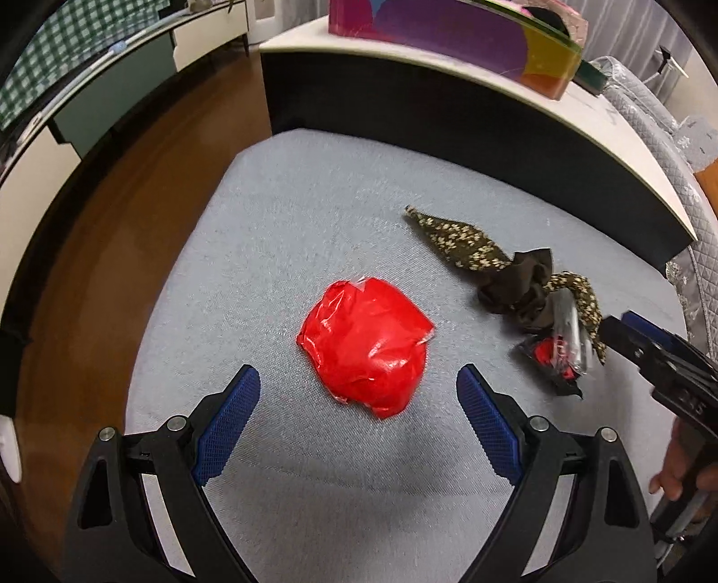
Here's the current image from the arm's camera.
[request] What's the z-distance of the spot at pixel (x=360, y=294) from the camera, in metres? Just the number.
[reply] 0.155
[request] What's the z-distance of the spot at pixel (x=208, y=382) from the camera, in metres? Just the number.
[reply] 0.151
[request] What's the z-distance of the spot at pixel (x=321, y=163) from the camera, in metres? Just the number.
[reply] 0.226
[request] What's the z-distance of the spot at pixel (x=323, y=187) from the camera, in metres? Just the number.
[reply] 0.215
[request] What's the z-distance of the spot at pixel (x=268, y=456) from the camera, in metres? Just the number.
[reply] 0.138
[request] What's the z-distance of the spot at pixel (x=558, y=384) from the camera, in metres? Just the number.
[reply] 0.152
